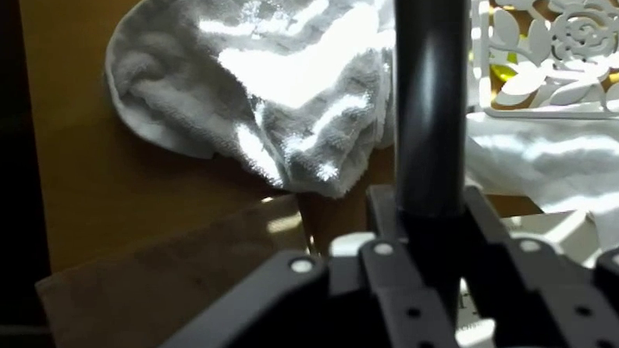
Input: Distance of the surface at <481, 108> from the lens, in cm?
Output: Roughly 33.0 centimeters
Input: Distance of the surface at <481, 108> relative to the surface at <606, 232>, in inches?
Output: Roughly 3.8 inches
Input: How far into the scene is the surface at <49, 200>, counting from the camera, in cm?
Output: Roughly 37.5 centimeters
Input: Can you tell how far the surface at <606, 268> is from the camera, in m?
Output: Roughly 0.115 meters
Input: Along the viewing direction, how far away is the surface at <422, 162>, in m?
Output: Roughly 0.140 meters
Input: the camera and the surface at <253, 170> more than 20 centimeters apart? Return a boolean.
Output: True
